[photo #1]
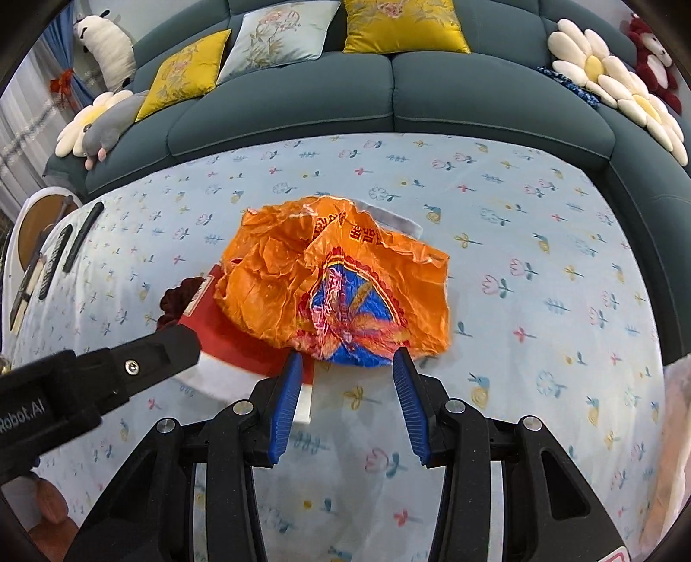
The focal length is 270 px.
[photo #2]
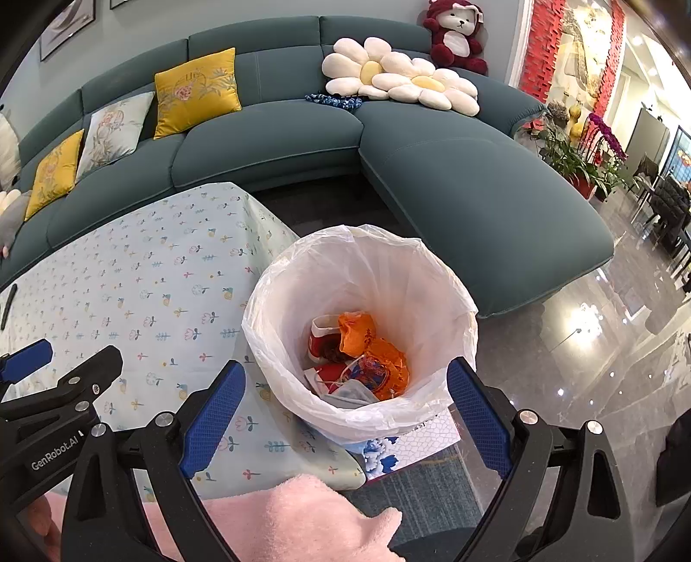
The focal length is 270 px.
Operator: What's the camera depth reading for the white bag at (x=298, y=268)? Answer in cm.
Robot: 33.6
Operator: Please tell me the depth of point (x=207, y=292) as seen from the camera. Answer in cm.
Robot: 31.9
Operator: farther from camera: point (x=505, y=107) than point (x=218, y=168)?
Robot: Yes
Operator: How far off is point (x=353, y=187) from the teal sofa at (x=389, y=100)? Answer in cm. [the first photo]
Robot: 47.7
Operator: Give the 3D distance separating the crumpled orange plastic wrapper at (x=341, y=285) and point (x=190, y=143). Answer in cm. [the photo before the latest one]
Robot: 81.6
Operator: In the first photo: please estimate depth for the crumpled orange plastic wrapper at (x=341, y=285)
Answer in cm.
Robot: 13.7
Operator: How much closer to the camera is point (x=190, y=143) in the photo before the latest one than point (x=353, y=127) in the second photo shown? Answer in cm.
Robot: 21.8
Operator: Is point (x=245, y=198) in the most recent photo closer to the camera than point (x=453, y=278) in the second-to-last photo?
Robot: No
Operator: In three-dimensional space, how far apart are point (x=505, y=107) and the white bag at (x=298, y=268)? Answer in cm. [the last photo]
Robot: 136.4
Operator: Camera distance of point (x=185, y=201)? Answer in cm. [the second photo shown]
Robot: 44.9
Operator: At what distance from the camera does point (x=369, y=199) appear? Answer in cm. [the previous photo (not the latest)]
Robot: 22.1
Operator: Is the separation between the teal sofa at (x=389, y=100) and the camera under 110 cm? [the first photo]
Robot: Yes
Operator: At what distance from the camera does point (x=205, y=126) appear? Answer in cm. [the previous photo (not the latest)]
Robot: 59.9
